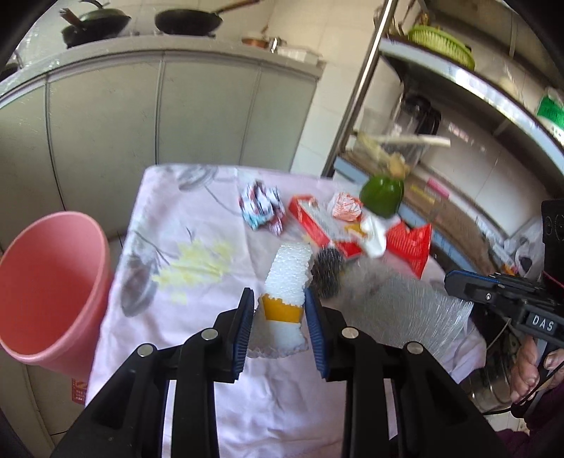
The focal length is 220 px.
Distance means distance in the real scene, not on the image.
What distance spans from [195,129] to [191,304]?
28.61 inches

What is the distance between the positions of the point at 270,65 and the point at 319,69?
0.991 ft

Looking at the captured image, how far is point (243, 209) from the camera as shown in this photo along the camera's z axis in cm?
30.6

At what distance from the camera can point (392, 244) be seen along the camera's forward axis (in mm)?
324

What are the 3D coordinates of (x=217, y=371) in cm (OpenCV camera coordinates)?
(-2.2, 4.6, 6.4)

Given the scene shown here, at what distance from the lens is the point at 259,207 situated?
278 millimetres

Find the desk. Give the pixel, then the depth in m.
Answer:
(183,317), 0.181 m

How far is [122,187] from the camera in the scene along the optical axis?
2.054 ft

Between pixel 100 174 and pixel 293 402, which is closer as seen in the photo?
pixel 293 402

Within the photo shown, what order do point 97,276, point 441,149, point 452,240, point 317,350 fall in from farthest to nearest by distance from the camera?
point 441,149
point 452,240
point 97,276
point 317,350

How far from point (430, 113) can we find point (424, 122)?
4.4 cm

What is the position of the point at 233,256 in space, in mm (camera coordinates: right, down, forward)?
(-56, 21, 255)

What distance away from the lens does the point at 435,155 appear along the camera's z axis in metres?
0.66

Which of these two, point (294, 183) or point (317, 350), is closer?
point (317, 350)

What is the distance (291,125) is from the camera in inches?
39.65

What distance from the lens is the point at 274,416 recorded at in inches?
5.21

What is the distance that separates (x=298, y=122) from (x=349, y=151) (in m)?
0.57

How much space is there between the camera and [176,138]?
26.22 inches
